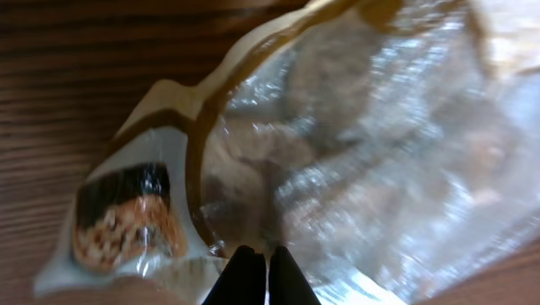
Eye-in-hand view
Q1. Along the optical axis, what's the offset from point (214, 139) to point (487, 149)? Give it in millimeters.
A1. Approximately 28 mm

Q2. How far away from the viewer does point (524, 51) sit? Give it in millimeters.
A2. Approximately 104 mm

Q3. what is distance of point (354, 120) to the camera
Give it in millimeters.
A3. Approximately 105 mm

Q4. I need to know: is point (99, 149) over 60 mm from the camera?
A4. Yes

